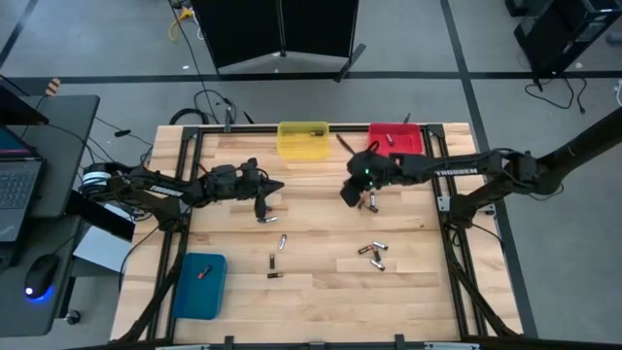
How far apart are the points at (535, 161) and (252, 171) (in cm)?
69.2
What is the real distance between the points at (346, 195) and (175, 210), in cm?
50.2
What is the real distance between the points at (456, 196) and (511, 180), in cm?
25.0
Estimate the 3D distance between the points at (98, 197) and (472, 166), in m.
0.84
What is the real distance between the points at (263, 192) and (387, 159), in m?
0.37
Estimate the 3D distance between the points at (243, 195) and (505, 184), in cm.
67.2
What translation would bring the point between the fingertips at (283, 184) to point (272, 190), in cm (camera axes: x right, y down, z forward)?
-3.1, 1.7, -1.7
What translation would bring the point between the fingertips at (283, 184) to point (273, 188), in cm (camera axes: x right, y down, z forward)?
-2.7, 1.1, -2.7
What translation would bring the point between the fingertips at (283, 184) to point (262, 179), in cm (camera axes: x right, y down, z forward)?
-5.8, -1.6, -3.9
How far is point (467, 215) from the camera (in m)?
0.90
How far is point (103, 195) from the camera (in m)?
0.68
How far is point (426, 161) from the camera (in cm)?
76.0
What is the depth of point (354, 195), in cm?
88.0
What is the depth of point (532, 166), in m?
0.68
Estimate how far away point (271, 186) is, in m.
0.94
